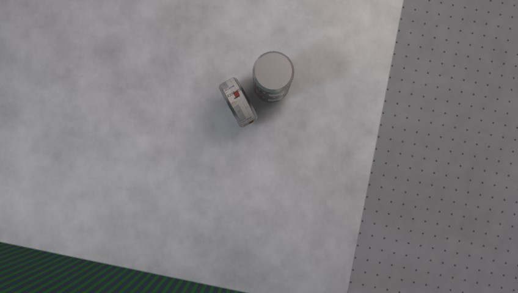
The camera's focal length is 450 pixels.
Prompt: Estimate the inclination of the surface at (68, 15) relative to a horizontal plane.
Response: 0°

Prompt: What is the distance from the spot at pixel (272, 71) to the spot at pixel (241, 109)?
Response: 3.4 in

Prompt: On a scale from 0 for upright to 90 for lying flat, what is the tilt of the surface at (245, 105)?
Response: 67°

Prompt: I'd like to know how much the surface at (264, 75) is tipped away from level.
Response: 0°

